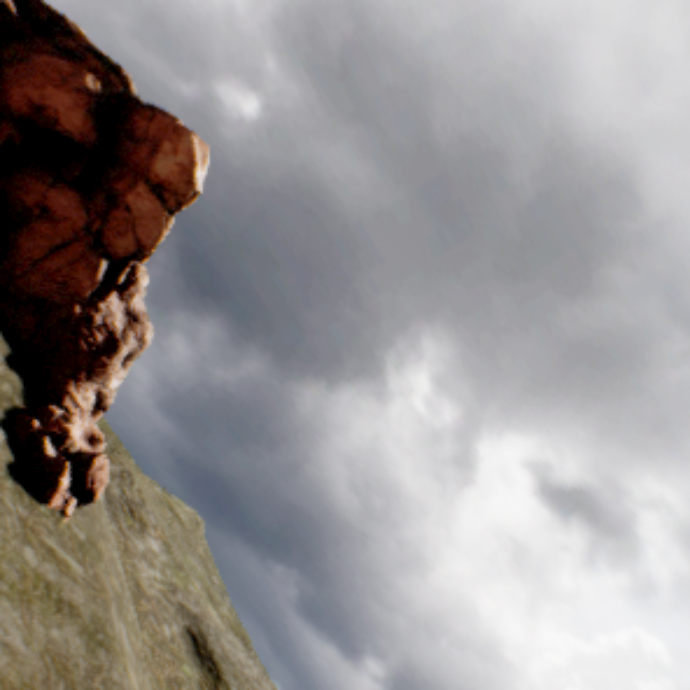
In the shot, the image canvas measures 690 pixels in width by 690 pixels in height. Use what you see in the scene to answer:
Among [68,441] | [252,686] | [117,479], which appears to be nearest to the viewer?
[68,441]

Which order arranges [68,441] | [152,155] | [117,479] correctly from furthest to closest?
[117,479] → [152,155] → [68,441]

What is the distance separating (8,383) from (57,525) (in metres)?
4.39

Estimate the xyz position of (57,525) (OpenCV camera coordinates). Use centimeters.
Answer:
(-758, 502, 2100)

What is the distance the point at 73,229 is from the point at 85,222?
0.39 meters

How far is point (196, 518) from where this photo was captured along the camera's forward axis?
3129 inches

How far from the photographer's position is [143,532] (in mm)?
47573

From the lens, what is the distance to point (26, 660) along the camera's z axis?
643 inches

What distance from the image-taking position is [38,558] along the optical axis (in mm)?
19069

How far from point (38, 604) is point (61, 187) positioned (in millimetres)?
12056

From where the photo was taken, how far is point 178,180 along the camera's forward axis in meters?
24.8

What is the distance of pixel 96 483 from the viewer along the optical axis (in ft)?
75.4

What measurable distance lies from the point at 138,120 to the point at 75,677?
16.9 metres

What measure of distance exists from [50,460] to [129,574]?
20829 millimetres

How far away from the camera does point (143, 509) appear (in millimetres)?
49665

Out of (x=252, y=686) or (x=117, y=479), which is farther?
(x=117, y=479)

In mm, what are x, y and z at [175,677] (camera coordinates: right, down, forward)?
(-8208, 16660, 37006)

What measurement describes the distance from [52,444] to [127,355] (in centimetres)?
588

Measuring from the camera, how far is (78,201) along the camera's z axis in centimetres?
2376

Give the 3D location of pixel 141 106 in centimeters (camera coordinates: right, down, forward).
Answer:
(-646, -763, 2689)

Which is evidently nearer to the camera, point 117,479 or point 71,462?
point 71,462

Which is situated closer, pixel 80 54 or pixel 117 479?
pixel 80 54

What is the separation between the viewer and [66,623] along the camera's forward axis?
61.1 ft
